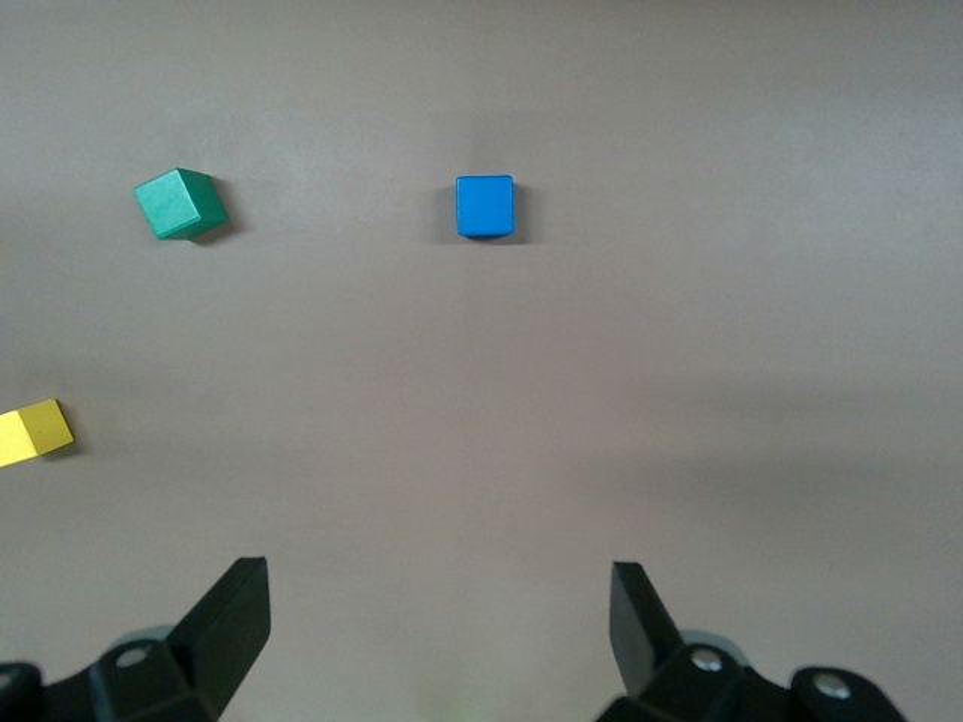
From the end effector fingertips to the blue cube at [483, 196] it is 390 mm.
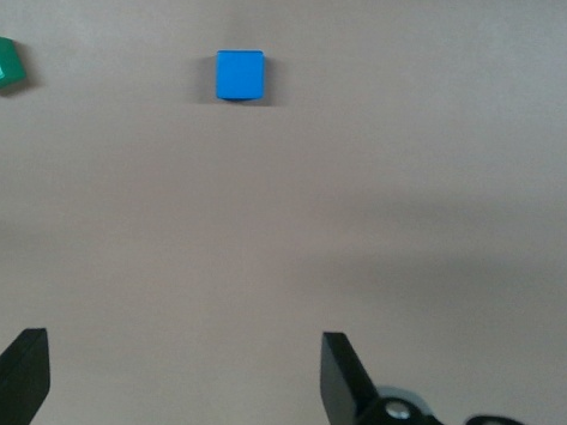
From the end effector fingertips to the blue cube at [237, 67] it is 361 mm.
